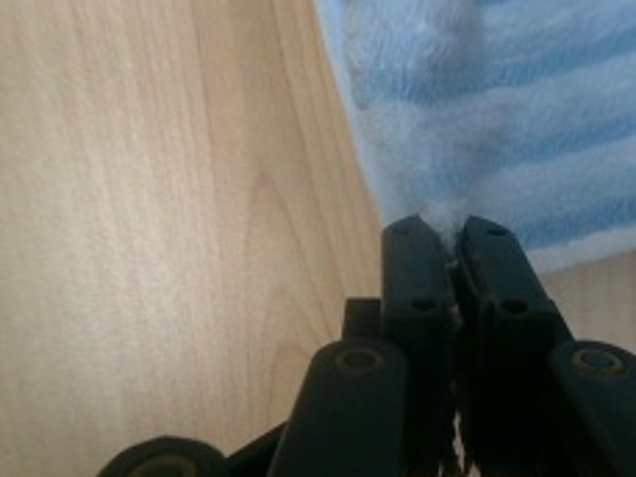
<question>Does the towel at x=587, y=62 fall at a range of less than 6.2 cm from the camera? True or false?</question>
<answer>False</answer>
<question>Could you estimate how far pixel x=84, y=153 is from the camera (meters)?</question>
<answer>0.159 m</answer>
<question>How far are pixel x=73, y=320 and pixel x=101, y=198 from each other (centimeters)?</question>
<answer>3.3 cm</answer>
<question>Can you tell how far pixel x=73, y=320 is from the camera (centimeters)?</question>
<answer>16.6 cm</answer>
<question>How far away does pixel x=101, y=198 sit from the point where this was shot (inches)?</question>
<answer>6.3 in</answer>
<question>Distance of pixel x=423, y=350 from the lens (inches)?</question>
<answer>3.1 in</answer>
